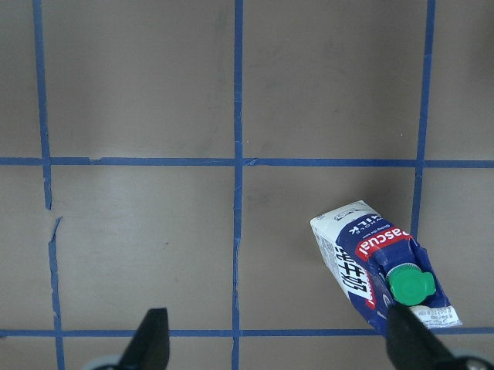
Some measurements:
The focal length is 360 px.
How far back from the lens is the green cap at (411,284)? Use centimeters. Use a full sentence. Measured from the camera, the green cap at (411,284) is 29.1 centimeters away.
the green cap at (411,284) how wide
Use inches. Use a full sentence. The green cap at (411,284) measures 1.4 inches across.
